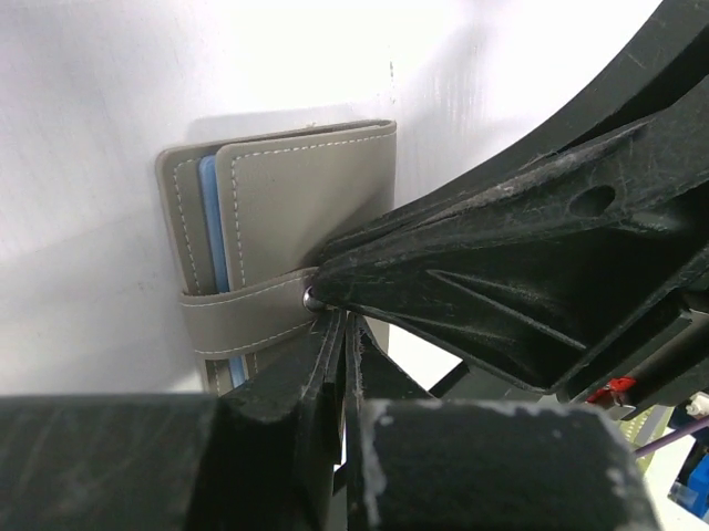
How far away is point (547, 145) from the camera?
11.2cm

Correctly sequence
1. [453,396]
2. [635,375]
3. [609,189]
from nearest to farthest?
1. [609,189]
2. [635,375]
3. [453,396]

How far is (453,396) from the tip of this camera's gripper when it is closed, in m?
0.18

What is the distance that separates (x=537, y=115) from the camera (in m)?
0.24

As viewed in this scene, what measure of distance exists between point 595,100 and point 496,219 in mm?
40

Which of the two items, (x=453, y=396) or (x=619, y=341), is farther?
(x=453, y=396)

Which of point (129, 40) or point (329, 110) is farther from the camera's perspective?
point (329, 110)

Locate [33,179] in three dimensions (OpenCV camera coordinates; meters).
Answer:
(-0.074, -0.020, 0.098)

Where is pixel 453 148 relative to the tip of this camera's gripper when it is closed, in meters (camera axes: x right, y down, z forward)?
(0.049, -0.070, 0.048)

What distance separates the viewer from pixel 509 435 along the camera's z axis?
0.104 ft

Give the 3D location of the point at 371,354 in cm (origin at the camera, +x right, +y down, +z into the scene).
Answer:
(0.3, 2.0, 10.0)

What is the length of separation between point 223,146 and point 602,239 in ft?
0.33

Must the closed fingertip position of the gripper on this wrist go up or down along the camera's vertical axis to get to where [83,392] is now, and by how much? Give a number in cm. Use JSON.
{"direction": "down", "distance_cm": 2.0}

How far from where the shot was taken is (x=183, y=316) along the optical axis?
0.14 meters

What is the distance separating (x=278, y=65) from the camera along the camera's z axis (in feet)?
0.42

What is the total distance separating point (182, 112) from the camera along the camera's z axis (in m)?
0.11

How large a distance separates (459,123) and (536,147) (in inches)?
3.40

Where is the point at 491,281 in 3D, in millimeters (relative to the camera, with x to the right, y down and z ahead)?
(36, 4, 115)

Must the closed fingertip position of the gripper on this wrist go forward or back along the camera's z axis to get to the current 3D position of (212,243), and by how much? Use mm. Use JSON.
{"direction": "back", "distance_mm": 25}

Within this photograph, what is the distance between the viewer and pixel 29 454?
0.03 meters

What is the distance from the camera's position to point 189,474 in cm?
3.0

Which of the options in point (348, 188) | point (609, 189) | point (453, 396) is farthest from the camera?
point (453, 396)

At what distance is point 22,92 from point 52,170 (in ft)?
0.06

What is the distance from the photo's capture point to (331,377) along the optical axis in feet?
0.31

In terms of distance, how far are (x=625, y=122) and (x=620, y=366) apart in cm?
6.0

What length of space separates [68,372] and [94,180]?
5.4 centimetres

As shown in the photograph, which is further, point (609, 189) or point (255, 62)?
point (255, 62)
